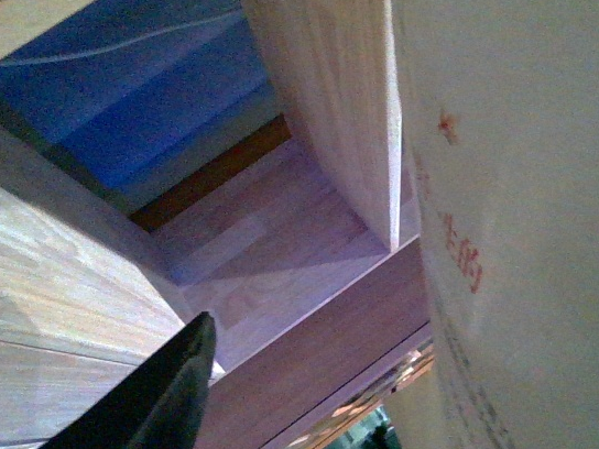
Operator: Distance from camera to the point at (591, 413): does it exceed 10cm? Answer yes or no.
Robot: no
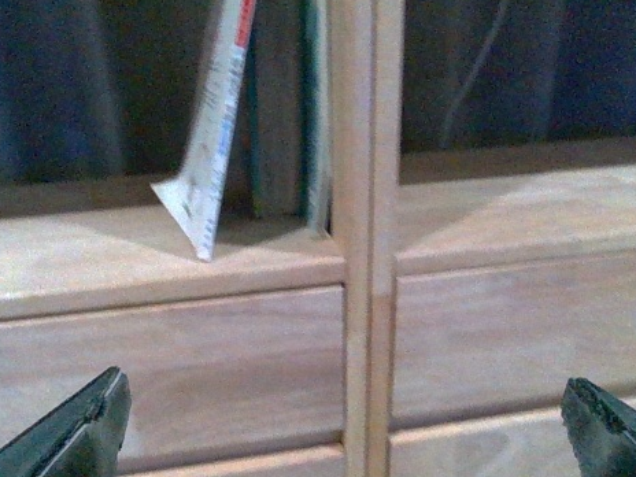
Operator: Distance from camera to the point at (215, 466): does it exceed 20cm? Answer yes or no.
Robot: yes
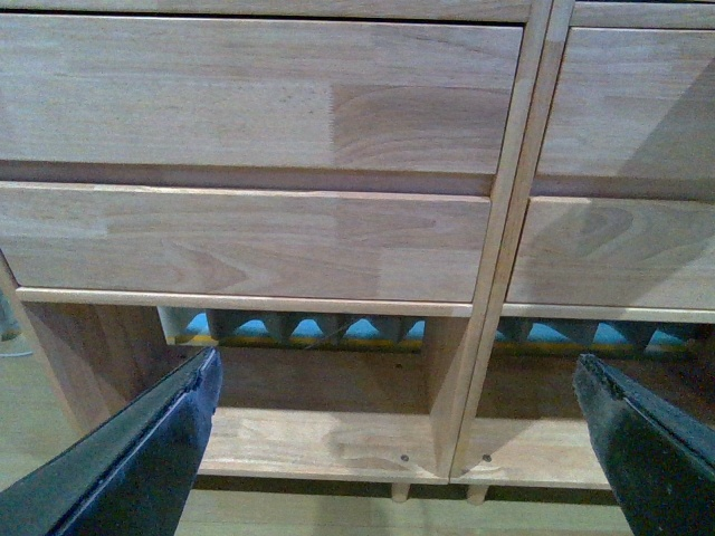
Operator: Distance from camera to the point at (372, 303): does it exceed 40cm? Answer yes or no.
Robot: yes
